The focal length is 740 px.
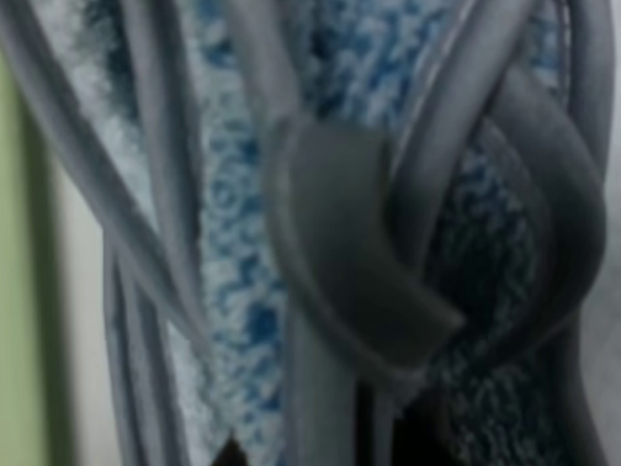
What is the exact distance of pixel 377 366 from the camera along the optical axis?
84 mm

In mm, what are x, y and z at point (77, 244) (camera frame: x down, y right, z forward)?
(3, -59, 188)

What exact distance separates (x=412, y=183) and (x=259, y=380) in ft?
0.10

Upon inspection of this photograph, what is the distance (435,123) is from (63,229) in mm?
123

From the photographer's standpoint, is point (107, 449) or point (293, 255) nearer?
point (293, 255)

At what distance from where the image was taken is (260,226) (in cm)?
8.3

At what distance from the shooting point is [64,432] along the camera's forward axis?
18.9 centimetres

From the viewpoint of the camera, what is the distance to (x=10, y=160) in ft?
0.60

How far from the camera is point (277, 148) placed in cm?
8.2

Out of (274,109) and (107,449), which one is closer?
(274,109)

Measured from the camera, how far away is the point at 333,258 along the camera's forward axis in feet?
0.27

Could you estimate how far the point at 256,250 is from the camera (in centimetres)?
8.4

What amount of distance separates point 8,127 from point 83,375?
0.06 metres

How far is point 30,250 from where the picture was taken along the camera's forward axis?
0.607 ft

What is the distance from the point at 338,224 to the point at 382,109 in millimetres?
16

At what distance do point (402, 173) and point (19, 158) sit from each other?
4.89 inches

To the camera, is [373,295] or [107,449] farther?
[107,449]

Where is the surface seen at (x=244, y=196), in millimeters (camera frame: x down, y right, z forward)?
(-4, -7, 84)

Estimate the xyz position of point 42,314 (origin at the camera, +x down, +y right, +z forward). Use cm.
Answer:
(2.1, -6.7, 18.7)

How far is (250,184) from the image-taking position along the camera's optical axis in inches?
3.29
